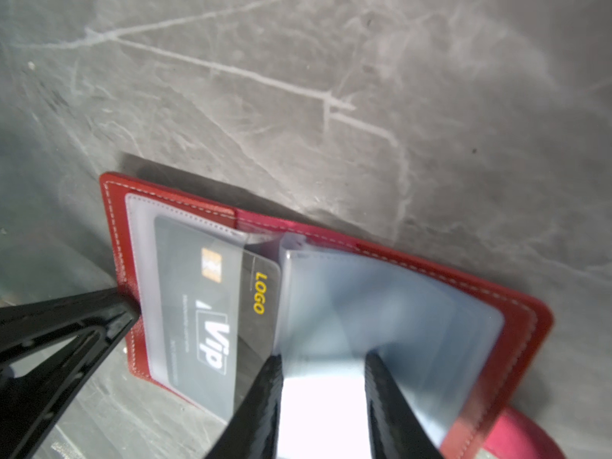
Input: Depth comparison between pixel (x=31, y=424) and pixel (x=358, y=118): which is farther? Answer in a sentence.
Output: For pixel (x=31, y=424) versus pixel (x=358, y=118), the deeper object is pixel (x=31, y=424).
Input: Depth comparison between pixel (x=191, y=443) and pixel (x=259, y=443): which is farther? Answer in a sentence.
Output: For pixel (x=191, y=443) versus pixel (x=259, y=443), the deeper object is pixel (x=191, y=443).
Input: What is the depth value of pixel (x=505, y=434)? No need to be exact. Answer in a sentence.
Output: Pixel (x=505, y=434) appears at a camera distance of 8 centimeters.
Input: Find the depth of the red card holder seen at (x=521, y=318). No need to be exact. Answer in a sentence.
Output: By my estimate, the red card holder seen at (x=521, y=318) is 7 centimeters from the camera.
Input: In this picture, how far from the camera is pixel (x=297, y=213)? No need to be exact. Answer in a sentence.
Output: From where the picture was taken, pixel (x=297, y=213) is about 9 centimeters away.
